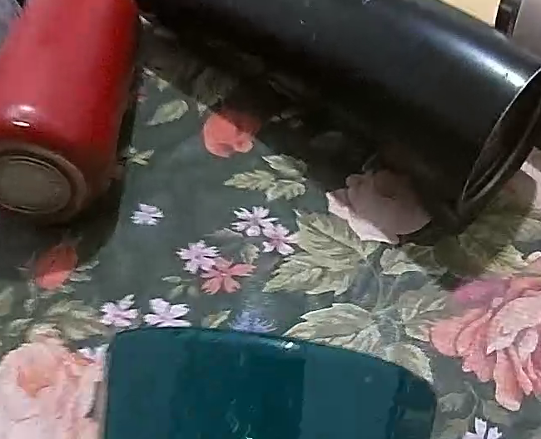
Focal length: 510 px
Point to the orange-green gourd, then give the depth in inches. Orange-green gourd not visible.
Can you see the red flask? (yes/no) Yes.
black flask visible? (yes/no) Yes.
